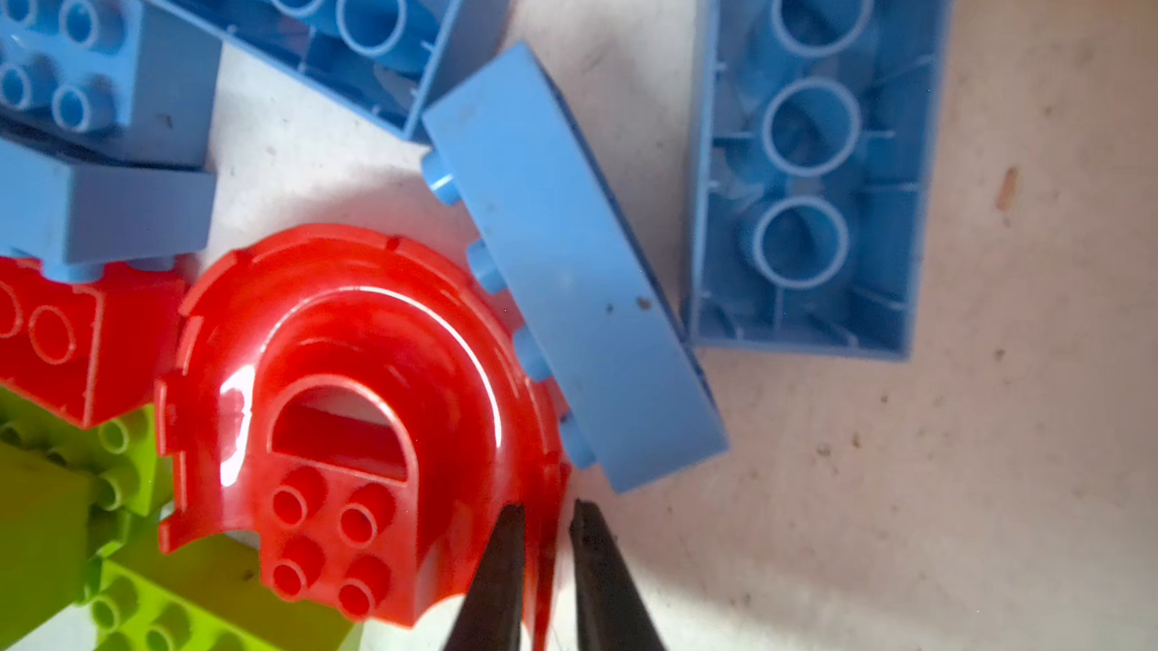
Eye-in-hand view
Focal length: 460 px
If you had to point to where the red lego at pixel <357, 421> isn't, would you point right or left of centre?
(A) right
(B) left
A
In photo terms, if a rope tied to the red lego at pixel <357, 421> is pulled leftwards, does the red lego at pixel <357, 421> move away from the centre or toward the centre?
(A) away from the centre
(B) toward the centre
A
